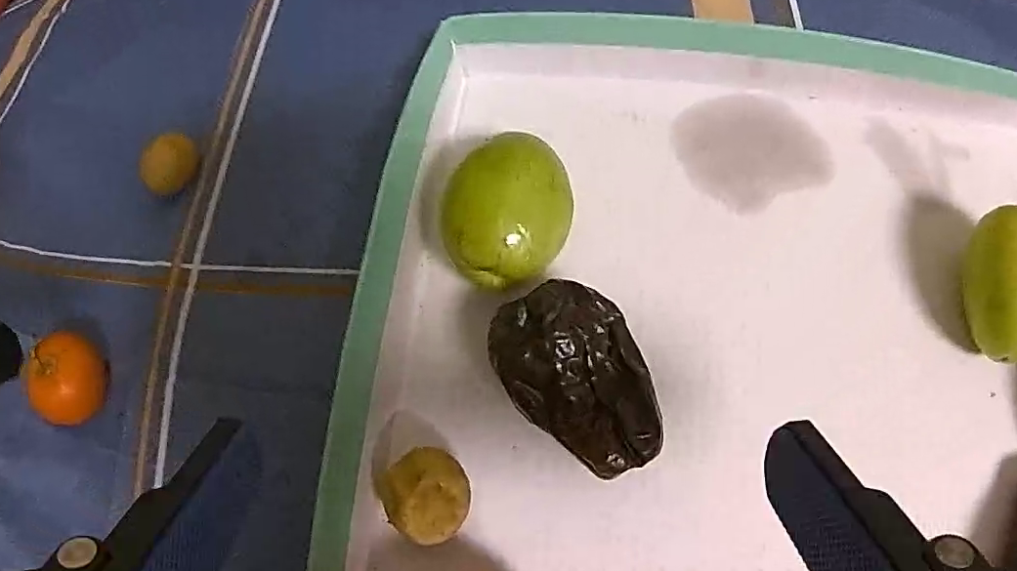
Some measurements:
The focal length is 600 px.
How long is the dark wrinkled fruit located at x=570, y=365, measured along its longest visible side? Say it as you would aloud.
Five centimetres.

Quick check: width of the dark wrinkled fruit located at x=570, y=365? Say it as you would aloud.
Three centimetres.

